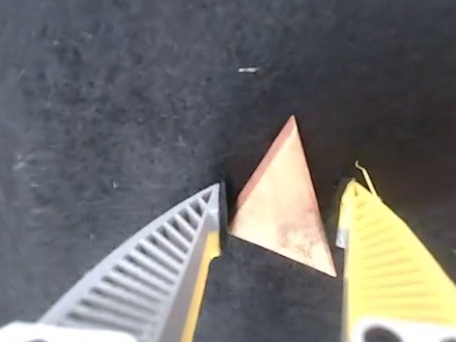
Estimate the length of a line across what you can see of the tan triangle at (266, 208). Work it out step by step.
Physical size: about 2.2 cm
Edges: (234, 217), (315, 195)
Size in pixels = sqrt((315 - 234)^2 + (217 - 195)^2) = 84 px
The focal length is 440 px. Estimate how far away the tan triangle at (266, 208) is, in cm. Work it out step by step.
Depth = focal length * physical size / size in pixels = 440 * 2.2 / 84 = 11.5 cm
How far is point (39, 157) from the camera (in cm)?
11.1
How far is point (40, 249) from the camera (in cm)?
12.7
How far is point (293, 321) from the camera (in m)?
0.14
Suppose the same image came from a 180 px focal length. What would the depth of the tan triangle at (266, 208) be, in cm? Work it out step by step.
Depth = focal length * physical size / size in pixels = 180 * 2.2 / 84 = 4.7 cm
